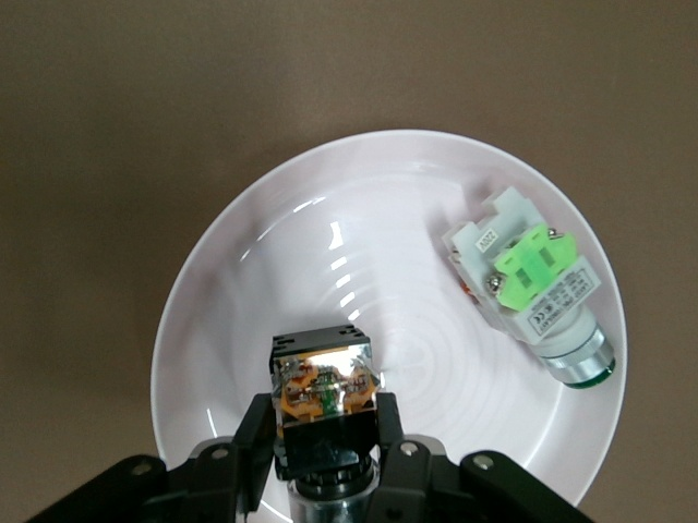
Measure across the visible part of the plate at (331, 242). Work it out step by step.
Physical size: about 17.4 cm
Edge pixels: (174, 287), (624, 328)
Apparent size = sqrt((624 - 174)^2 + (328 - 287)^2) = 452 px
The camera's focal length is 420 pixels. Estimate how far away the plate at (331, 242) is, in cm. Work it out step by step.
Distance from the camera = focal length * physical size / apparent size = 420 * 17.4 / 452 = 16.2 cm
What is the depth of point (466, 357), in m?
0.179
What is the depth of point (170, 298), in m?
0.138
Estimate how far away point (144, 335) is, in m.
0.155
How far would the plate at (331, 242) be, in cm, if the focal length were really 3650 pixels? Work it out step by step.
Distance from the camera = focal length * physical size / apparent size = 3650 * 17.4 / 452 = 140.5 cm
